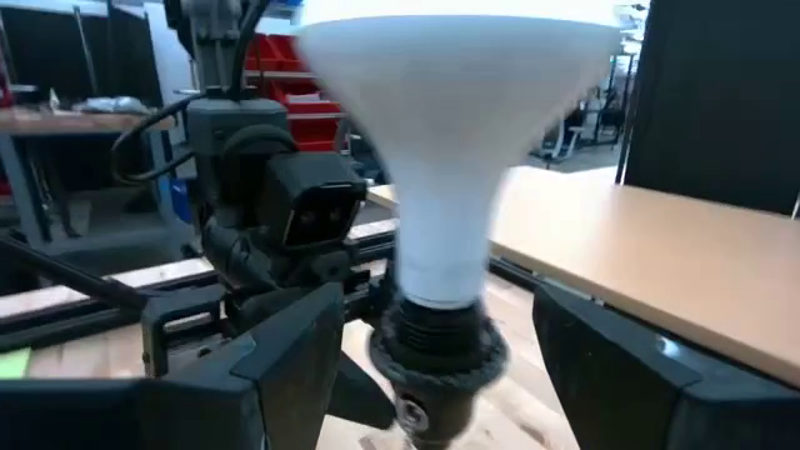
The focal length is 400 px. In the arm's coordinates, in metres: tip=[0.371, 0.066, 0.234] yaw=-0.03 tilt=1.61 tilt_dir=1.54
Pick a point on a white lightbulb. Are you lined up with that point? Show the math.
White lightbulb: pixel (498, 55)
Spot straight below the gripper: (440, 295)
Gap right in the image ≈ 0.016 m
Gap up in the image ≈ 0.002 m
Image right, in the arm's axes = (cos(yaw), sin(yaw)) = (cos(-0.03), sin(-0.03)) = (1.000, -0.030)
Image up, in the arm's axes = (-sin(yaw), cos(yaw)) = (0.030, 1.000)
Move = gap right · image right + gap up · image up = 0.016 · (1.000, -0.030) + 0.002 · (0.030, 1.000) = (0.016, 0.002) m
Target = tip + move = (0.371, 0.066) + (0.016, 0.002) = (0.387, 0.068) m
Distance to move = √(0.016² + 0.002²) = 0.016 m
Lined up (within 0.02 m)? 0.016 < 0.02, so yes
